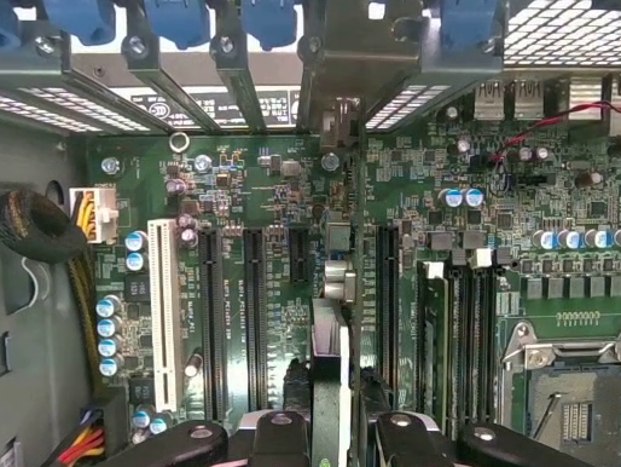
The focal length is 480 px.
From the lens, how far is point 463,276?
22.0cm

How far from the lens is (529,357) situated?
0.747 ft

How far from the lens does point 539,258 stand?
8.98 inches

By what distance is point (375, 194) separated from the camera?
223mm

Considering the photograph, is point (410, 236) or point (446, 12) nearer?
point (446, 12)

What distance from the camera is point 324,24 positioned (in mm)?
109

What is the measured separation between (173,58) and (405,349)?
17.0 cm

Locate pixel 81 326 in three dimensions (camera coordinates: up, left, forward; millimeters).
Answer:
(-43, 106, 218)

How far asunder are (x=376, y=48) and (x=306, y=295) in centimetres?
13.5

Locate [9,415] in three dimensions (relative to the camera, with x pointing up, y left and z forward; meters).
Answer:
(-0.064, 0.106, 0.165)

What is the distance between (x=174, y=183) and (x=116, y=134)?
0.109ft

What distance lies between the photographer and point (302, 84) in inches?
5.17

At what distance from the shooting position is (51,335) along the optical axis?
194 millimetres

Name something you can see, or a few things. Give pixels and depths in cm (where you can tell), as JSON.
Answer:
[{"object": "motherboard", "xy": [456, 182], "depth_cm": 22.4}, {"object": "gpu", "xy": [332, 422]}, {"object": "metal bracket", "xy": [348, 61], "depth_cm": 11.4}]

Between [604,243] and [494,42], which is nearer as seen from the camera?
[494,42]

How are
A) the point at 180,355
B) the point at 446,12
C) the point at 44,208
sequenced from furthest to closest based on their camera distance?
the point at 180,355 > the point at 44,208 > the point at 446,12

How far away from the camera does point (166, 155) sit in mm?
217

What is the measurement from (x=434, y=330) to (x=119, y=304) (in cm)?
14.8
